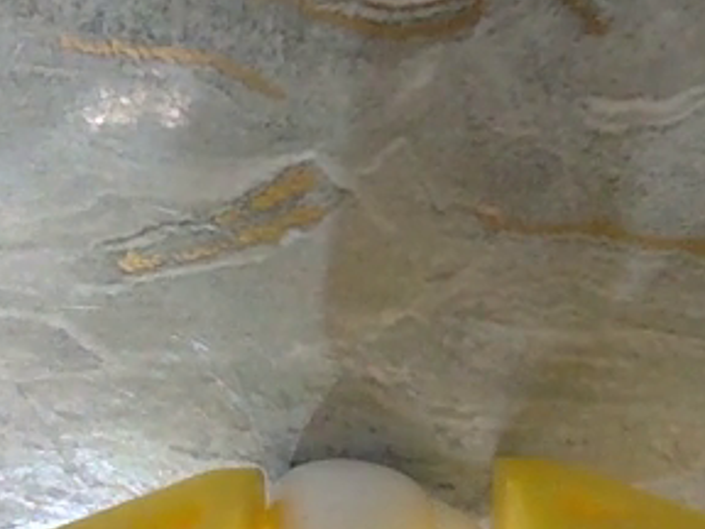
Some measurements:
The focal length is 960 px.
The range from the camera to the desk at (635, 50) is 0.065 m.
Between the point at (544, 128) and the point at (520, 437), the one that lies farther from the camera is the point at (520, 437).
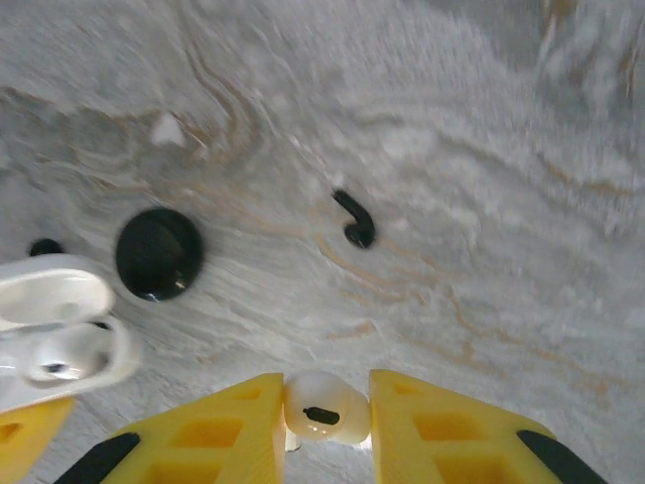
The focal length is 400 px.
The range from the camera to the point at (331, 274) is 0.191 m.
Between the white case at (55, 323) and the point at (196, 161), the one that lies farther from the camera is the point at (196, 161).
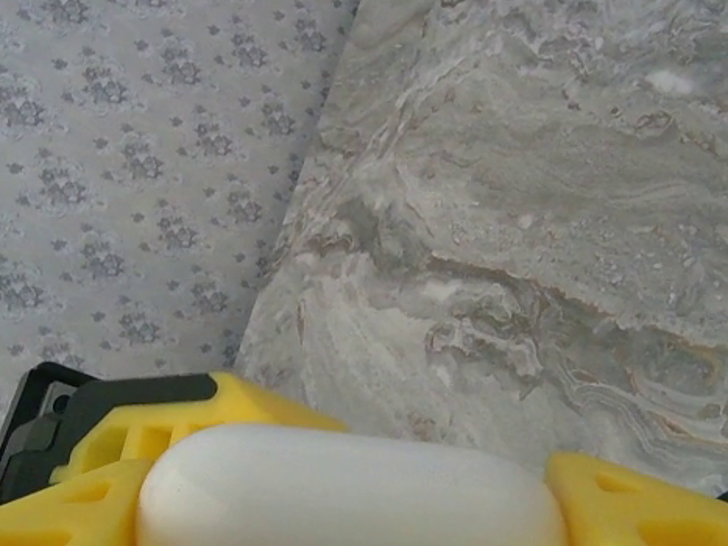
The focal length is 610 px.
The range from the camera to the grey-veined table at (544, 169) is 0.402 m.
Between the point at (502, 172) and the point at (38, 63), the one that lies farther from the camera is the point at (38, 63).
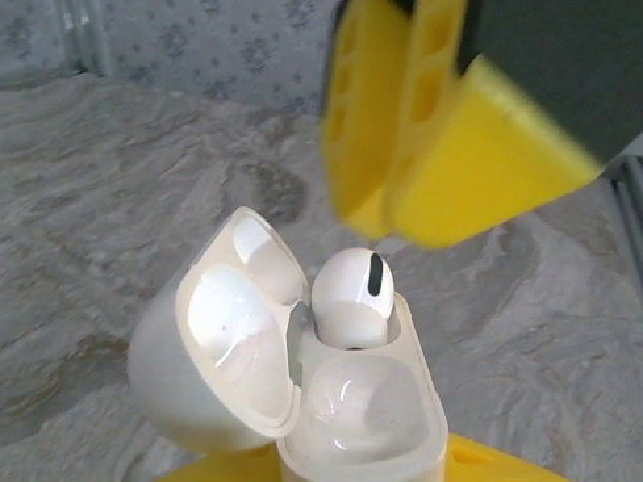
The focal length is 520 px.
The range from the camera to the point at (87, 311) is 0.337 m.
